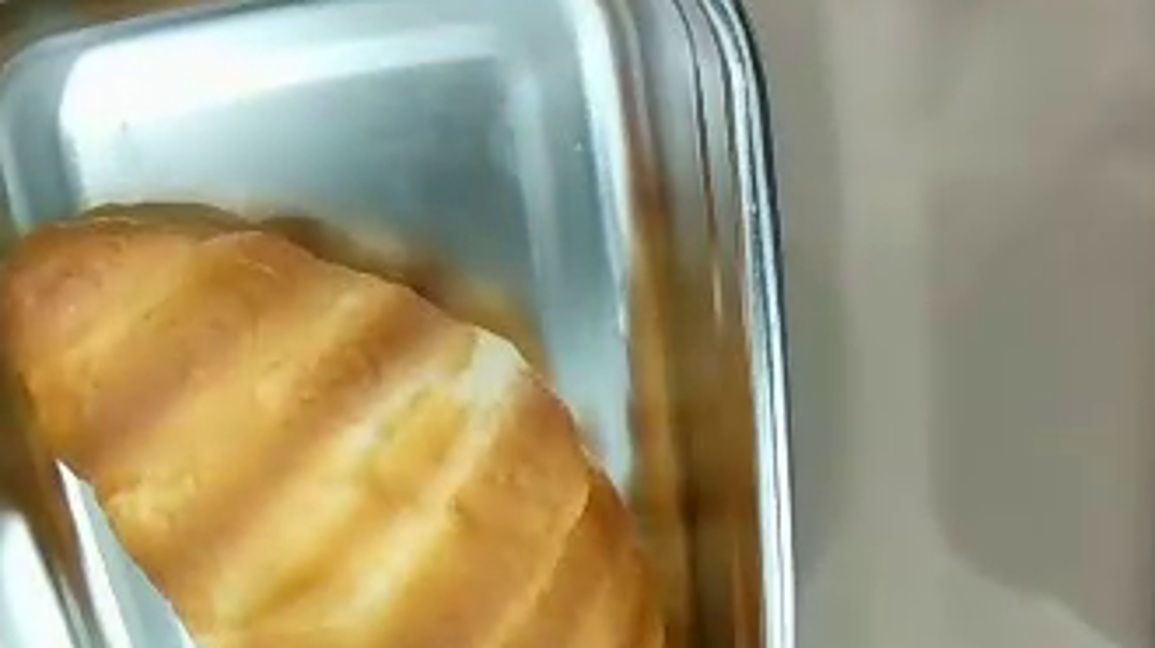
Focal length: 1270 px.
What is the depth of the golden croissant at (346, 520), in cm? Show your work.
True span ≈ 6.5 cm
Edges: (195, 640), (533, 374)
Apparent span = √((533 − 195)² + (640 − 374)²) = 430 px
Depth = focal length × true span ÷ apparent span = 1270 × 6.5 ÷ 430 = 19.2 cm
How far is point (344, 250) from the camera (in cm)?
20.6
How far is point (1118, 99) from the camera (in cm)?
19.9
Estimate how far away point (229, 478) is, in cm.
17.8
